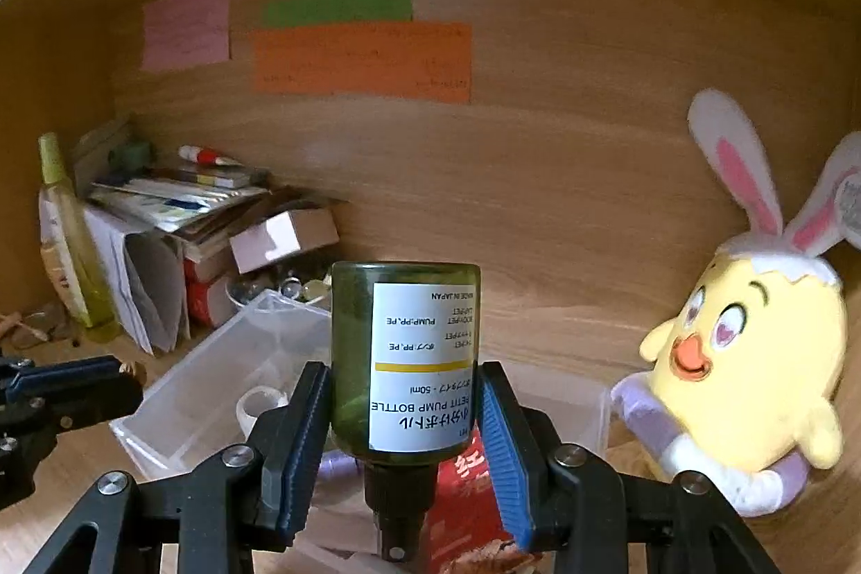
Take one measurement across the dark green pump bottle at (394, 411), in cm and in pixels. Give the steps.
True size ≈ 3.7 cm
Opposite edges: (333, 411), (472, 412)
Size in the image = sqrt((472 - 333)^2 + (412 - 411)^2) = 139 px
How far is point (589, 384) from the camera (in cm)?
24.3
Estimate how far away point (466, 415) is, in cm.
10.7
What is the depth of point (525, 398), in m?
0.267
